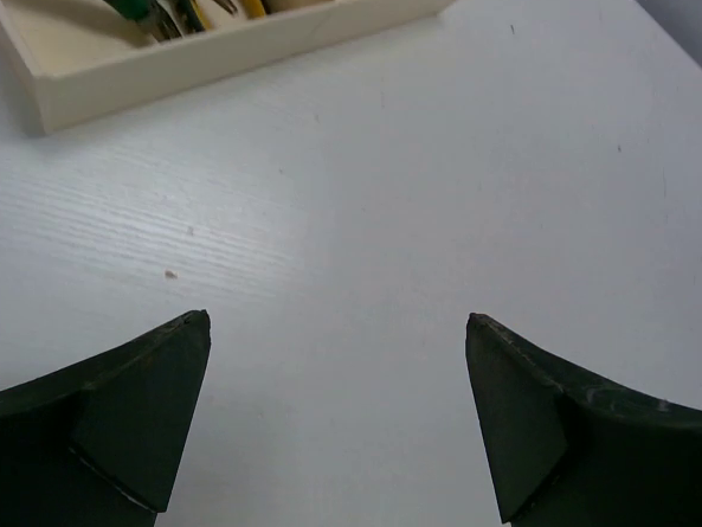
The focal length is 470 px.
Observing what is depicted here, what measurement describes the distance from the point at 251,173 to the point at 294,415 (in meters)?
0.164

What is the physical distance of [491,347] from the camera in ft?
0.394

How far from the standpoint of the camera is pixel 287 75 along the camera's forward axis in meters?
0.330

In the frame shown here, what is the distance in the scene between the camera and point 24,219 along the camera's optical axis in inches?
9.51

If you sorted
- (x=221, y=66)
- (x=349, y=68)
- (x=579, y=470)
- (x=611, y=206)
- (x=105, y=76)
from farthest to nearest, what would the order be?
(x=611, y=206), (x=349, y=68), (x=221, y=66), (x=105, y=76), (x=579, y=470)

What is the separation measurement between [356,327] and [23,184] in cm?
22.1

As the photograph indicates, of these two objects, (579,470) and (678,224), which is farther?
(678,224)

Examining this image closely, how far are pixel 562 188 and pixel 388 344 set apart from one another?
10.75 inches

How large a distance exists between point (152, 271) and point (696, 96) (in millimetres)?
790

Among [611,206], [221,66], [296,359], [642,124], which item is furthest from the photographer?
[642,124]

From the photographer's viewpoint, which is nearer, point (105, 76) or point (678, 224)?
point (105, 76)

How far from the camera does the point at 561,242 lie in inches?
18.80

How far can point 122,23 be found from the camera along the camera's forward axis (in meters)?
0.273

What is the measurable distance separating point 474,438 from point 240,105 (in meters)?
0.321

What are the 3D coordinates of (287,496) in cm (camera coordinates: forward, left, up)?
(30.2, 4.2, -15.4)

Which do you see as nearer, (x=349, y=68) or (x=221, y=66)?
(x=221, y=66)

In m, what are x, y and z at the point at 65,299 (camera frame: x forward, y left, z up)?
(0.248, 0.154, -0.019)

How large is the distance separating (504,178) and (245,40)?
10.84 inches

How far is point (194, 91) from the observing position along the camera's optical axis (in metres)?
0.294

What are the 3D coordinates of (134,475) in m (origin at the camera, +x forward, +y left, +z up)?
(0.100, 0.047, -0.046)

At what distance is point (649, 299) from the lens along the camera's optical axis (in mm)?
559

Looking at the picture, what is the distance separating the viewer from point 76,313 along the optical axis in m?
0.250

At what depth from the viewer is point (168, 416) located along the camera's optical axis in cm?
11.9
